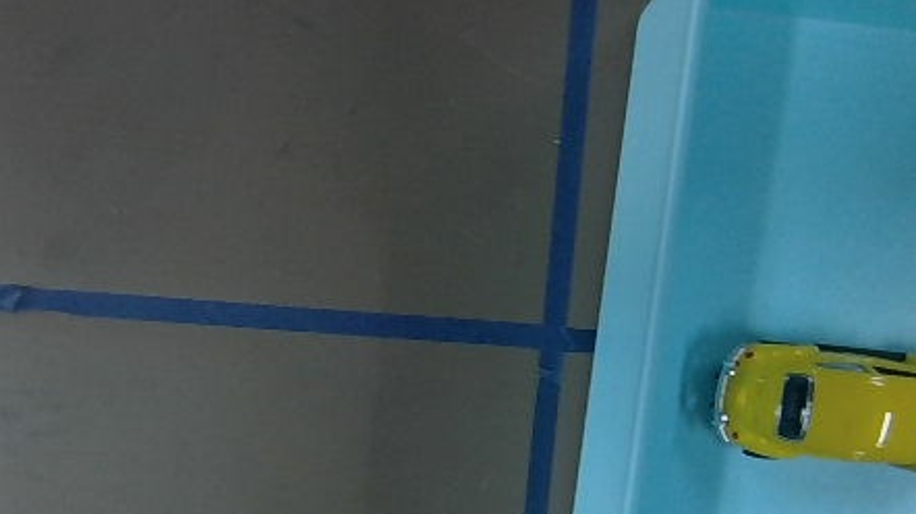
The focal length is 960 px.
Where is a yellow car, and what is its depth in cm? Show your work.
Position in the image: (854, 405)
Edges: (845, 459), (856, 349)
Apparent span = √((856 - 845)² + (459 - 349)²) = 111 px
True span ≈ 4.3 cm
Distance = focal length · true span / apparent span = 960 · 4.3 / 111 = 37.2 cm
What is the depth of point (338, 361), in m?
0.396
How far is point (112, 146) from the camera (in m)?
0.377
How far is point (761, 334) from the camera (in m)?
0.397
